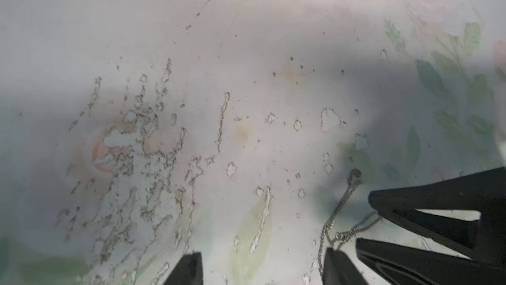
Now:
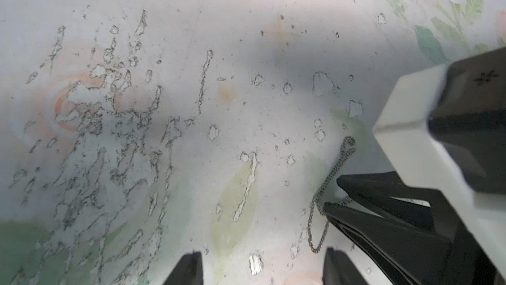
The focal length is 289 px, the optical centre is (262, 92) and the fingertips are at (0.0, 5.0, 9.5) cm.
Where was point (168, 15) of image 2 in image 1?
[190, 62]
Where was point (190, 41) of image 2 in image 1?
[209, 85]
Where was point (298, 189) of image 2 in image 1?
[309, 220]
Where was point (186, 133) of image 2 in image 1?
[207, 171]
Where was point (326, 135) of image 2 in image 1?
[334, 168]
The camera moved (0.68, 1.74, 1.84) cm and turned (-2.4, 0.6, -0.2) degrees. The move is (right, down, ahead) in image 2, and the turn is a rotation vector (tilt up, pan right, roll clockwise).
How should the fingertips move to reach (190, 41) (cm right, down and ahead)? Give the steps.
In image 1: (209, 85)
Lens distortion: small, but non-square pixels can throw off triangulation
Estimated depth: about 18.7 cm
Right of the camera: about -4.7 cm
Down from the camera: about -3.1 cm
From the fingertips = (right, down, depth) - fingertips = (-4.7, -3.1, 18.7) - (0.0, 5.0, 9.5) = (-4.7, -8.1, 9.2) cm
Between the fingers? no
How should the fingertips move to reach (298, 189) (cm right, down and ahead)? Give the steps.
In image 1: (309, 220)
Lens distortion: small, but non-square pixels can throw off triangulation
Estimated depth: about 19.6 cm
Right of the camera: about 2.5 cm
Down from the camera: about 6.1 cm
From the fingertips = (right, down, depth) - fingertips = (2.5, 6.1, 19.6) - (0.0, 5.0, 9.5) = (2.5, 1.1, 10.1) cm
Between the fingers? no
